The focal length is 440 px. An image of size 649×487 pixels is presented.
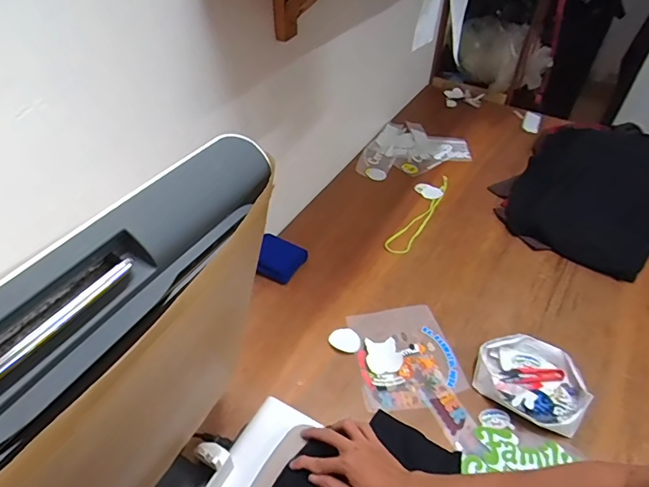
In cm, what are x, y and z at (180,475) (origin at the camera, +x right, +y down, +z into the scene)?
(-20.5, 33.0, 63.2)

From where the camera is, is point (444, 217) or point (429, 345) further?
point (444, 217)

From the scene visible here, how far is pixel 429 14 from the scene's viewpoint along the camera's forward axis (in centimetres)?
58.9

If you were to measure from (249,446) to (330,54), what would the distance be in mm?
1012

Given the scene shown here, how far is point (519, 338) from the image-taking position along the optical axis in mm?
879

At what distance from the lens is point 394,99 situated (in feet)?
4.776

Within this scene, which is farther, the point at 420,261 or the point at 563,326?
the point at 420,261

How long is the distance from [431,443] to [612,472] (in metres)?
0.365

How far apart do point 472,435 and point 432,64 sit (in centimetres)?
128.7

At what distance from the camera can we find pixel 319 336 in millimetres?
908

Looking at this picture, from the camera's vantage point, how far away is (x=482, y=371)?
2.729 ft

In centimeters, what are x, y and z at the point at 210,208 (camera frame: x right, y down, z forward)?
(-9.5, -2.9, 37.1)

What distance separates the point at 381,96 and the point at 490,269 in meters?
0.671

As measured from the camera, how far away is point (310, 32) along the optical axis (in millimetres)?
1179

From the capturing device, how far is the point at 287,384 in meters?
0.837

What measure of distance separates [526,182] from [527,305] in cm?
53.7

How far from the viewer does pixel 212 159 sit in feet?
1.222

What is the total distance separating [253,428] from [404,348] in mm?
345

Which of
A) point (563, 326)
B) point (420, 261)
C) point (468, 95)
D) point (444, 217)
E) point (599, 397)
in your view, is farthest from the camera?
point (468, 95)

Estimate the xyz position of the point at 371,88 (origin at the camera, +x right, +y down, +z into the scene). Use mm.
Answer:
(141, -460, 1320)

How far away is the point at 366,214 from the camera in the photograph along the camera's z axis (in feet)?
4.260

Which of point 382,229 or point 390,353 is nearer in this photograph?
point 390,353

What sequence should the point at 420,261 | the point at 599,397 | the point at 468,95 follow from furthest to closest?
the point at 468,95
the point at 420,261
the point at 599,397
